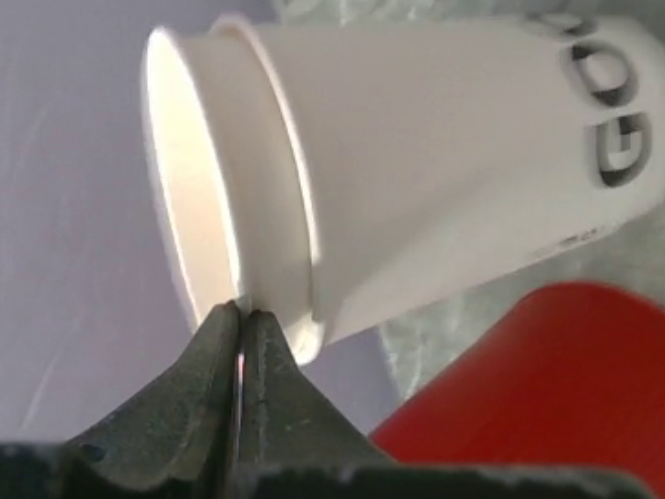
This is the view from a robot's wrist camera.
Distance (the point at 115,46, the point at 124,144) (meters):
0.046
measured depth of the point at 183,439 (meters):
0.078
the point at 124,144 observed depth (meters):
0.336
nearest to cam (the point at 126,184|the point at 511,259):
point at 511,259
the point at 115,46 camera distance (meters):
0.328
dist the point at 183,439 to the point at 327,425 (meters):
0.017
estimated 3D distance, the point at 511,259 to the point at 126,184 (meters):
0.216
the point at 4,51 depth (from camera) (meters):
0.295
